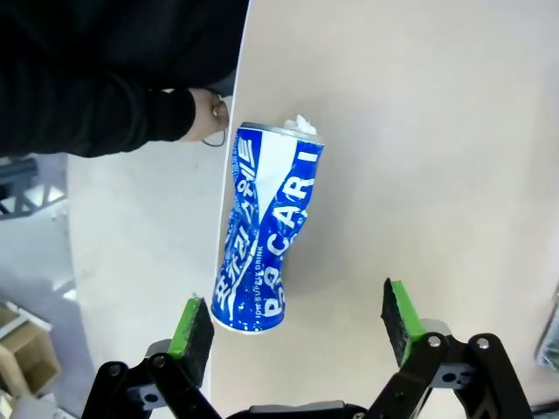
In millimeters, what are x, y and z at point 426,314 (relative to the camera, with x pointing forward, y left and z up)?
(219, -112, -77)

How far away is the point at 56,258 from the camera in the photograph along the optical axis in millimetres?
1338

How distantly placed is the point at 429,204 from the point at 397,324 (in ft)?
0.381

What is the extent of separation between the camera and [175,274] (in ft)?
4.027

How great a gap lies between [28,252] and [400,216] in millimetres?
1932

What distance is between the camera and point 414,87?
18.5 centimetres

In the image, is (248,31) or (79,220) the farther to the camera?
(79,220)

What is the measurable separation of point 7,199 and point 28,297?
2.041 ft

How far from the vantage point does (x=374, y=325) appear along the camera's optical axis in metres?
0.227

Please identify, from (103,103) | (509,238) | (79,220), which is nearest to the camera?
(509,238)

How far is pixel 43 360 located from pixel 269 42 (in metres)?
2.331

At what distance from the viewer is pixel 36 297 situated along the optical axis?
1444 mm

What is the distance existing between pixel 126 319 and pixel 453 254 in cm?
149.8

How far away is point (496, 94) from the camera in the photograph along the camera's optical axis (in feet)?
0.575

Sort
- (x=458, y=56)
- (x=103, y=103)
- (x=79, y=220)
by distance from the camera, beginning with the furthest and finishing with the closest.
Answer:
(x=79, y=220) → (x=103, y=103) → (x=458, y=56)

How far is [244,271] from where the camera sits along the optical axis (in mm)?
183

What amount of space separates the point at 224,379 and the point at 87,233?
1.308 m

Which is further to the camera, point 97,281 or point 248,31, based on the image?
point 97,281

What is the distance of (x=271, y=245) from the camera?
0.591 feet

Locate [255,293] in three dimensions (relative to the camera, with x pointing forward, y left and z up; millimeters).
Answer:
(184, 15, -47)

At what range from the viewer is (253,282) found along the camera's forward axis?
18.3 cm

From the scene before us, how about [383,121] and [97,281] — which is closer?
[383,121]

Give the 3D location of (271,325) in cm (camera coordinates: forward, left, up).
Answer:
(19.1, 0.7, -6.9)
